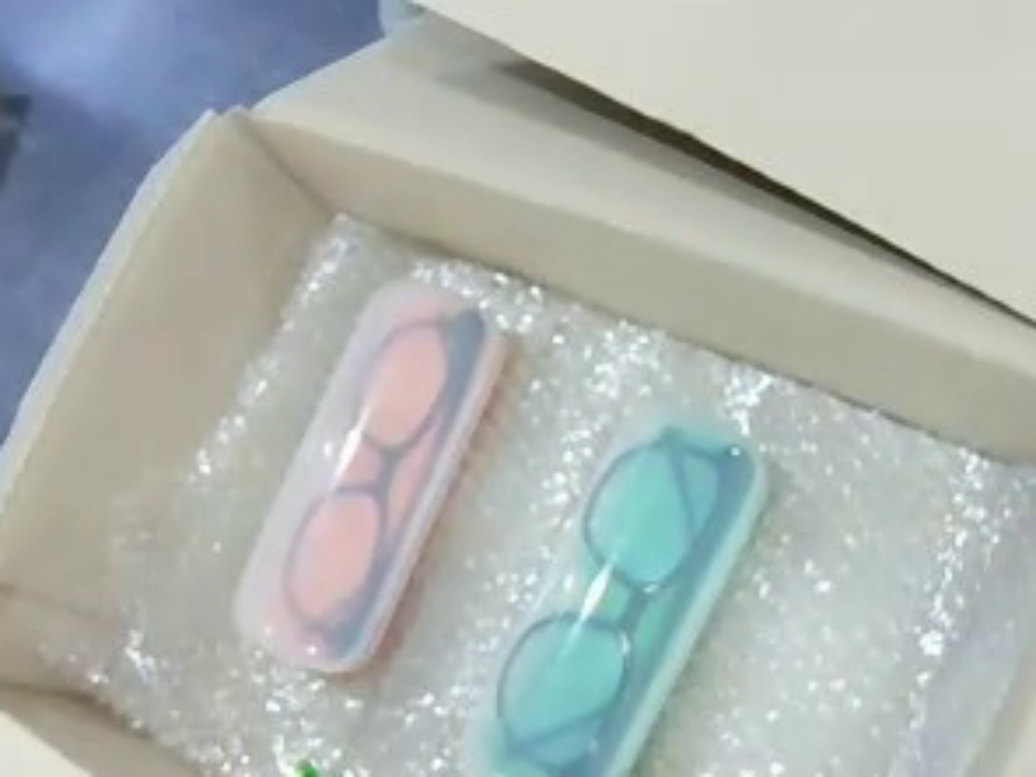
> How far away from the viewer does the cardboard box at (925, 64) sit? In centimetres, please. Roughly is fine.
43 cm
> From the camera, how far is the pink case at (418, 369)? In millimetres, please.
530 mm
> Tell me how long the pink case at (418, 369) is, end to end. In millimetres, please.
167 mm
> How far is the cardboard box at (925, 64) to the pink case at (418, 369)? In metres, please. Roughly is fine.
0.24 m
